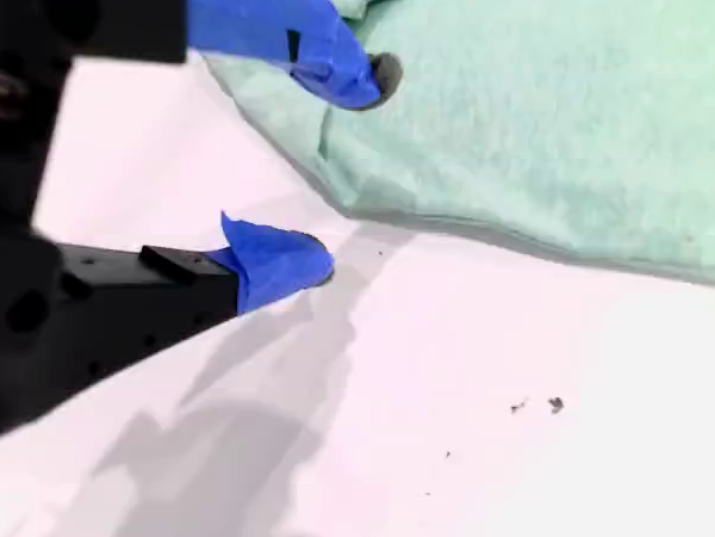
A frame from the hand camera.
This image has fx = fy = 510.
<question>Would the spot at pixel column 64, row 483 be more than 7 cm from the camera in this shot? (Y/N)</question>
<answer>Y</answer>
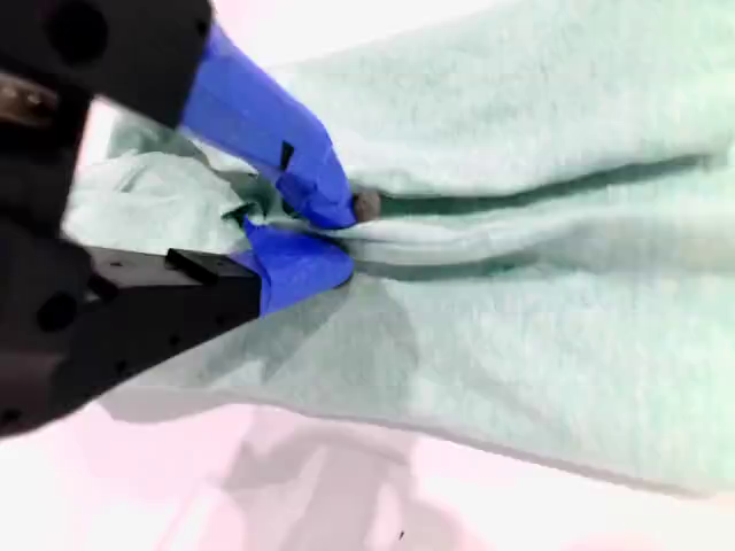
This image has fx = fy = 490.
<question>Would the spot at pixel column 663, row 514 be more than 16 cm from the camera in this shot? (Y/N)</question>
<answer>N</answer>
